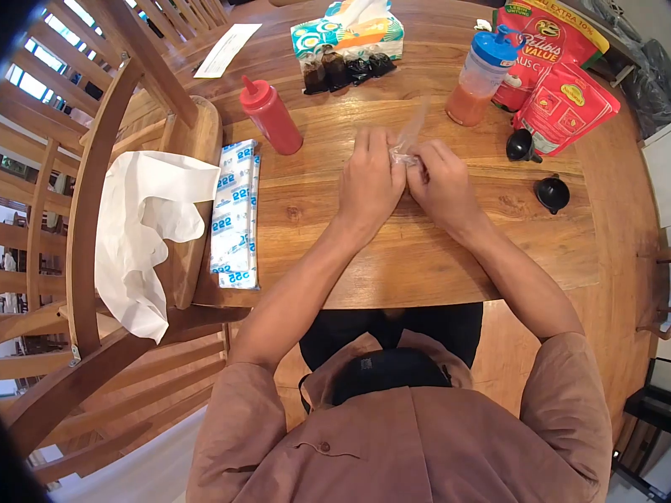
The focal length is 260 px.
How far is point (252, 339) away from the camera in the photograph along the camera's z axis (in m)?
0.298

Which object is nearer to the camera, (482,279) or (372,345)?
(482,279)

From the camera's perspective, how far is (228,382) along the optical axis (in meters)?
0.266

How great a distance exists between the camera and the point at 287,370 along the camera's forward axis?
113.5cm

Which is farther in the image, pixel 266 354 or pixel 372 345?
pixel 372 345

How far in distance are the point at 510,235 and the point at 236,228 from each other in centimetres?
41.5

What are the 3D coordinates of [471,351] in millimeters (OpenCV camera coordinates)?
(315, 238, 514)

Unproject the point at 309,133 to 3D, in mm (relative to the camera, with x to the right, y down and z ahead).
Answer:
(-46, -196, 401)

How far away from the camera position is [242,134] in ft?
1.386

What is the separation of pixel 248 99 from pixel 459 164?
26.9cm

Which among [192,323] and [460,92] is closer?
[460,92]

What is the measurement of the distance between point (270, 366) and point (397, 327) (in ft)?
1.016

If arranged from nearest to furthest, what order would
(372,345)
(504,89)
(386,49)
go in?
(504,89)
(386,49)
(372,345)

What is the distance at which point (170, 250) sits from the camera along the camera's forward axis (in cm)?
35.4

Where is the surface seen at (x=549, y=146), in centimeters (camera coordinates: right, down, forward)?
(35.3, -17.7, 29.3)

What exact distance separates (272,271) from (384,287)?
0.170 m

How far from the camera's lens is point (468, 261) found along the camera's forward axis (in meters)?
0.333

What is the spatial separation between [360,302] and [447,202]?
7.08 inches

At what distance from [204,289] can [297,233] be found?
0.643 ft

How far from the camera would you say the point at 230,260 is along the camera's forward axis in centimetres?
35.9

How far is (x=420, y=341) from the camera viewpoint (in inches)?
18.32

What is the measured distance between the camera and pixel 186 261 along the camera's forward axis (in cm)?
35.6

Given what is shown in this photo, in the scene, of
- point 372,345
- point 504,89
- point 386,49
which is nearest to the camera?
point 504,89
